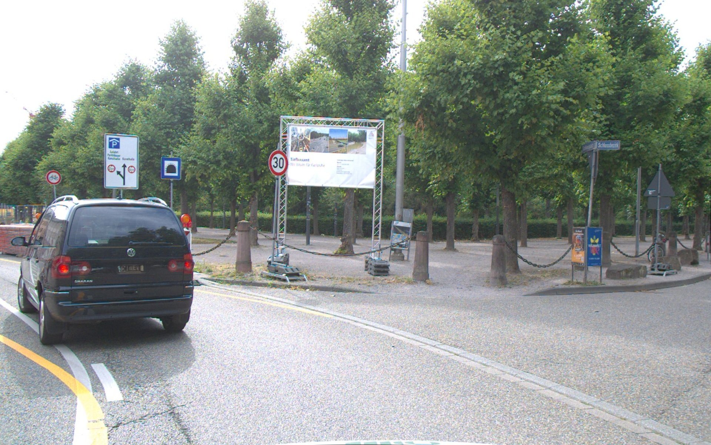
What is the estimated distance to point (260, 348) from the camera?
7.15m

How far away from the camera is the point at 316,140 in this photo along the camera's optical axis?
15798 millimetres

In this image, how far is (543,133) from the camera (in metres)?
13.8

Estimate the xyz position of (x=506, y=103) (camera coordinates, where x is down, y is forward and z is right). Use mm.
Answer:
(-2585, 14036, 3393)

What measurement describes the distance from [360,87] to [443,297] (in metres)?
9.80

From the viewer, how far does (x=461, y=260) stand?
814 inches

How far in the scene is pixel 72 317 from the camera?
6.46 metres

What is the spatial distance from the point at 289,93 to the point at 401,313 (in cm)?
1292

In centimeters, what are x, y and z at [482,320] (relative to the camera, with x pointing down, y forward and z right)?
(148, 911, 184)

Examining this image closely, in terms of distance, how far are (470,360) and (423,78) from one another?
9.31 metres

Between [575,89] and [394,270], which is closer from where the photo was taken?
[575,89]

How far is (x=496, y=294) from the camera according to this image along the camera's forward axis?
506 inches

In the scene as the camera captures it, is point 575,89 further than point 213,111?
No

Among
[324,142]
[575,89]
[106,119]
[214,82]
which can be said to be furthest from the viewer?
[106,119]

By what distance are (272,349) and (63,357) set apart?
230 centimetres

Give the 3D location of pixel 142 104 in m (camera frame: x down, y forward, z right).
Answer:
(-5.86, 32.00, -11.71)

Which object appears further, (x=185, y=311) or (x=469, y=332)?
(x=469, y=332)

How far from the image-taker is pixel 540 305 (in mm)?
11085

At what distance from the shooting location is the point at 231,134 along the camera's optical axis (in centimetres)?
2486

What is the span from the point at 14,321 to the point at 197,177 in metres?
18.2

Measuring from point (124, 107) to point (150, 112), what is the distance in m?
5.44

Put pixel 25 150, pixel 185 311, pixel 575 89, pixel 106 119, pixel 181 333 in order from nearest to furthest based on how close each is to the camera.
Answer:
1. pixel 185 311
2. pixel 181 333
3. pixel 575 89
4. pixel 106 119
5. pixel 25 150

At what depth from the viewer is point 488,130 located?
15667mm
